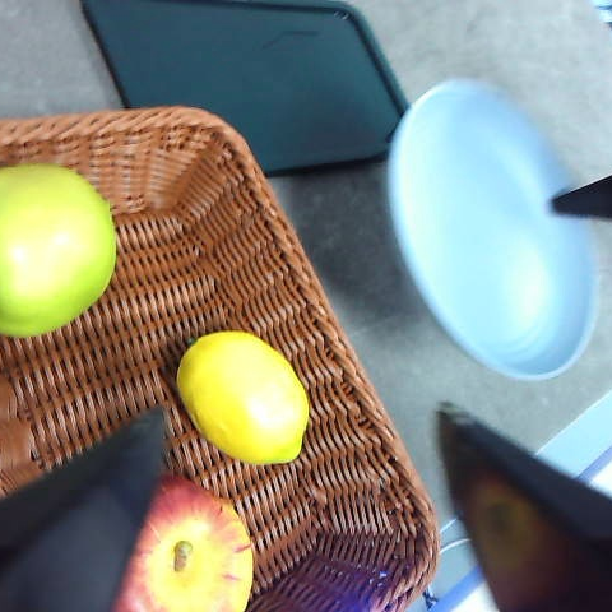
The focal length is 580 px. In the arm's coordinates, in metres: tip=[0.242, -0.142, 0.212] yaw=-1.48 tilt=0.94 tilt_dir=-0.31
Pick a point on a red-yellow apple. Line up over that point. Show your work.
Red-yellow apple: at (185, 556)
Spot straight below the gripper: (113, 528)
Error right in the picture ~ 0.013 m
Error up in the picture ~ -0.018 m
Picture right, in the arm's axes = (cos(yaw), sin(yaw)) = (cos(-1.48), sin(-1.48)) = (0.091, -0.996)
Picture up, in the arm's axes = (-sin(yaw), cos(yaw)) = (0.996, 0.091)
Move = error right * picture right + error up * picture up = 0.013 * (0.091, -0.996) + (-0.018) * (0.996, 0.091) = (-0.017, -0.015) m
New position = tip + move = (0.242, -0.142) + (-0.017, -0.015) = (0.225, -0.157) m
Distance to move = sqrt((-0.017)**2 + (-0.015)**2) = 0.023 m
Lined up to begin with (within 0.02 m)? 0.023 >= 0.02, so no
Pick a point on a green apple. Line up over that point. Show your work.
Green apple: at (26, 249)
Spot straight below the gripper: (113, 528)
Error right in the picture ~ -0.068 m
Error up in the picture ~ 0.097 m
Picture right, in the arm's axes = (cos(yaw), sin(yaw)) = (cos(-1.48), sin(-1.48)) = (0.091, -0.996)
Picture up, in the arm's axes = (-sin(yaw), cos(yaw)) = (0.996, 0.091)
Move = error right * picture right + error up * picture up = -0.068 * (0.091, -0.996) + 0.097 * (0.996, 0.091) = (0.090, 0.077) m
New position = tip + move = (0.242, -0.142) + (0.090, 0.077) = (0.332, -0.065) m
Distance to move = sqrt(0.090**2 + 0.077**2) = 0.118 m
Lined up to begin with (within 0.02 m)? 0.118 >= 0.02, so no
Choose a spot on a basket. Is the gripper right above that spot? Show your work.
Basket: at (306, 333)
Spot straight below the gripper: (113, 528)
Error right in the picture ~ 0.082 m
Error up in the picture ~ 0.103 m
Picture right, in the arm's axes = (cos(yaw), sin(yaw)) = (cos(-1.48), sin(-1.48)) = (0.091, -0.996)
Picture up, in the arm's axes = (-sin(yaw), cos(yaw)) = (0.996, 0.091)
Move = error right * picture right + error up * picture up = 0.082 * (0.091, -0.996) + 0.103 * (0.996, 0.091) = (0.110, -0.072) m
New position = tip + move = (0.242, -0.142) + (0.110, -0.072) = (0.352, -0.214) m
Distance to move = sqrt(0.110**2 + (-0.072)**2) = 0.131 m
Lined up (within 0.02 m)? 0.131 >= 0.02, so no
